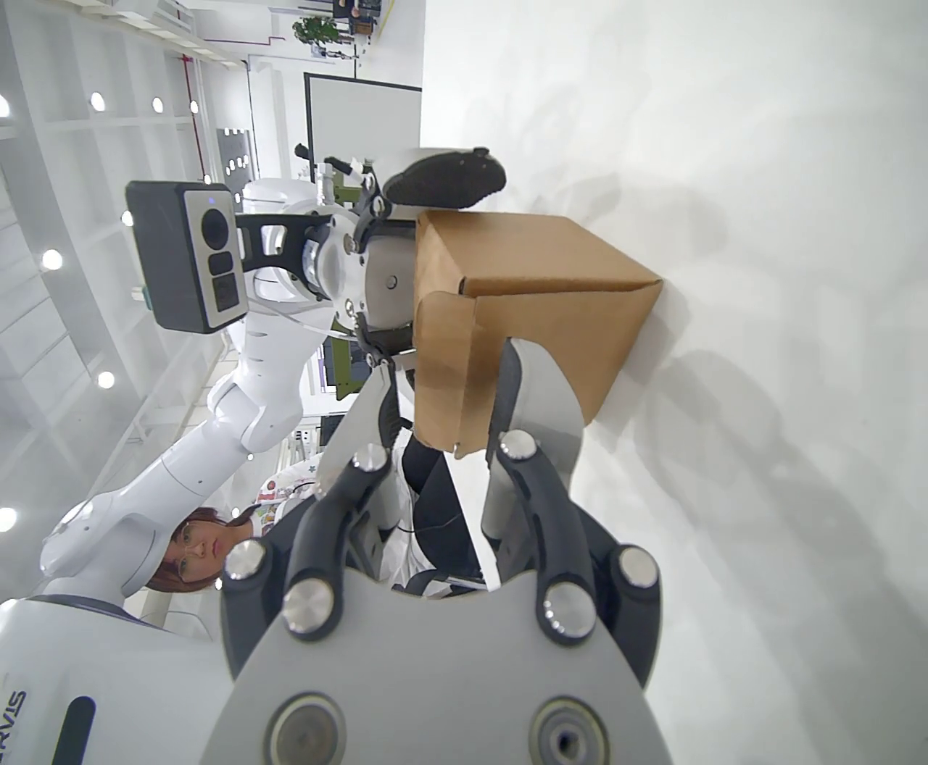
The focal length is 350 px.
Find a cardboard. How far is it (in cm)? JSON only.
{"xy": [494, 277], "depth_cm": 11.8}
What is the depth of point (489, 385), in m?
0.141
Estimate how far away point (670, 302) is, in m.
0.132
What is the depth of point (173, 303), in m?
0.151
